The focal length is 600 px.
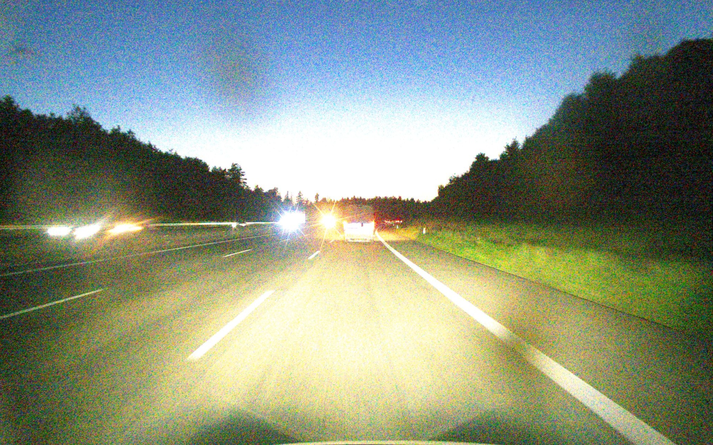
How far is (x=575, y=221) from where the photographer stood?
2465 cm

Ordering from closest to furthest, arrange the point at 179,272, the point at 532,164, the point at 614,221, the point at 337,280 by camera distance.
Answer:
1. the point at 337,280
2. the point at 179,272
3. the point at 614,221
4. the point at 532,164

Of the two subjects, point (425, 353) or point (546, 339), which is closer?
point (425, 353)

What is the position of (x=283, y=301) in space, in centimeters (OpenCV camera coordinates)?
(-149, 150, 1136)

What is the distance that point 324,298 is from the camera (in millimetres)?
12022

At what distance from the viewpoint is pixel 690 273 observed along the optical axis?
10.4 metres

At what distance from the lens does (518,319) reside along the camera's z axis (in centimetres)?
976

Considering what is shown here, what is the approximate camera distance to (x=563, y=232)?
970 inches

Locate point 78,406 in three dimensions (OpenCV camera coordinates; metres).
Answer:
(-2.33, 1.47, 4.93)

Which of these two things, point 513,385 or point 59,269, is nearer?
point 513,385

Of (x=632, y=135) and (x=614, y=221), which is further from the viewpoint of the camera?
(x=632, y=135)

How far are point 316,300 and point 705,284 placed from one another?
22.3ft

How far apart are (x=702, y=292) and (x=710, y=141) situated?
1621 centimetres

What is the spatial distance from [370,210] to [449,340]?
30.1 metres

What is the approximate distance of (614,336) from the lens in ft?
27.4

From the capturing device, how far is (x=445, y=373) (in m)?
6.19

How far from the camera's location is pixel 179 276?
15933 mm

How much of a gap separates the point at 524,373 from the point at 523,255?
1412 centimetres

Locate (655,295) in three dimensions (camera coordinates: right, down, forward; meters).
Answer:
(5.34, 1.33, 10.94)

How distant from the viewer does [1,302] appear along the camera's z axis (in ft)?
35.3

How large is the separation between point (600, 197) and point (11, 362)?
25468mm

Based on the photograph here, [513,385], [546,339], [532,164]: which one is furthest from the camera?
[532,164]

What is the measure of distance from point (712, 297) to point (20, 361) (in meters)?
9.50
